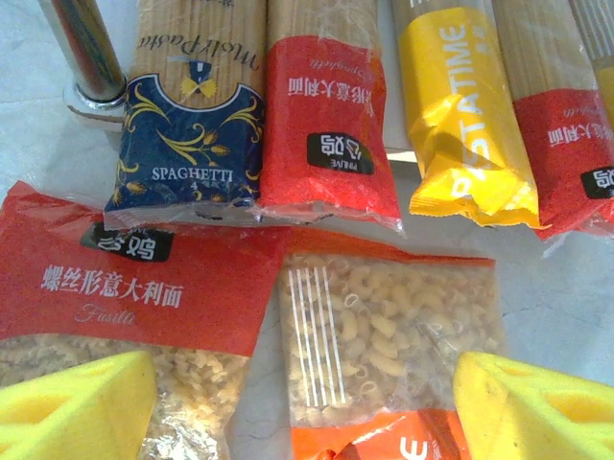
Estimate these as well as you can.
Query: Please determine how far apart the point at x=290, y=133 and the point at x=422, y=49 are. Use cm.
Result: 12.3
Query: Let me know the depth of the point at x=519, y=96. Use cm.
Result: 27.4
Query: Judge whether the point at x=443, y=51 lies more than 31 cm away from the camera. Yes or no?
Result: No.
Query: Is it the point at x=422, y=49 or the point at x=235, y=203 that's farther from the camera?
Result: point at x=422, y=49
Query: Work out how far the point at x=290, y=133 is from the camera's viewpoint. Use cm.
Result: 19.9
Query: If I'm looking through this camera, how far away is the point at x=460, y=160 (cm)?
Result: 22.5
